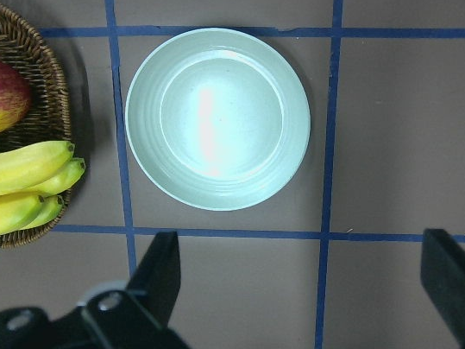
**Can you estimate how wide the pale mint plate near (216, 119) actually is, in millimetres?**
About 197mm

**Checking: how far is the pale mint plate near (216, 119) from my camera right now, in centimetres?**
About 44.5cm

